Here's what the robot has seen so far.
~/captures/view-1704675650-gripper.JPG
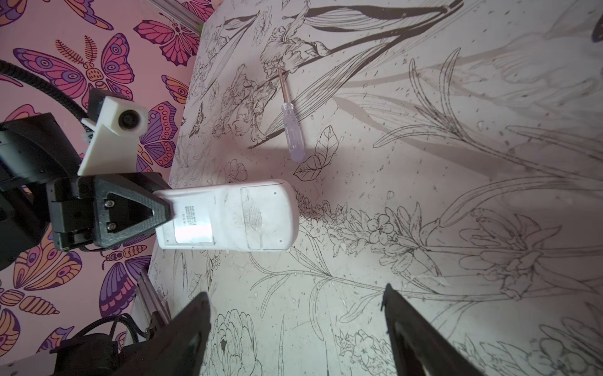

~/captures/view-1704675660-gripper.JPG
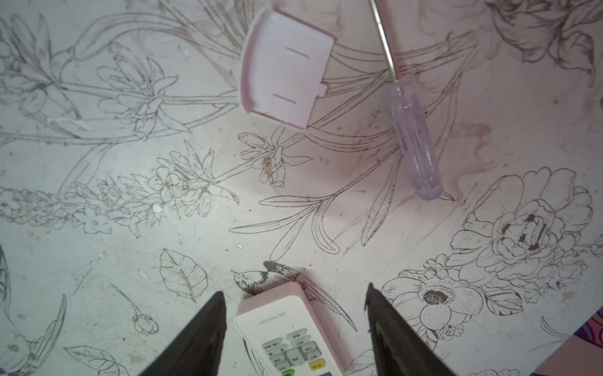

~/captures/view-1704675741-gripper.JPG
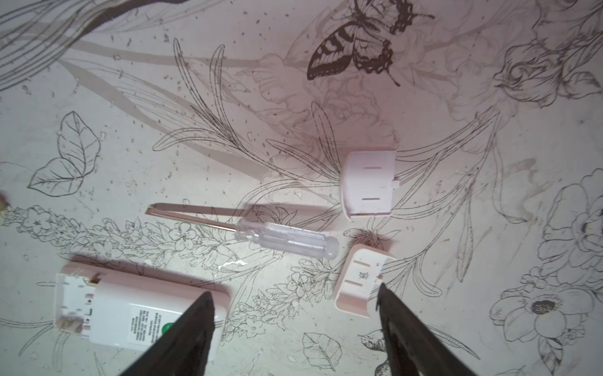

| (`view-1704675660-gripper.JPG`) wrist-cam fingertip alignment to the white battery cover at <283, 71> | left 0.5 centimeters, up 8.6 centimeters |
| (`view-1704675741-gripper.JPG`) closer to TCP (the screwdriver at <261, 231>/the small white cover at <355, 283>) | the screwdriver |
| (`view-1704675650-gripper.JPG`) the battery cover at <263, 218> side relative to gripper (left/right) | left |
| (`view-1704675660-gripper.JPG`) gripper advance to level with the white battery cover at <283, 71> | 6.9 centimeters |
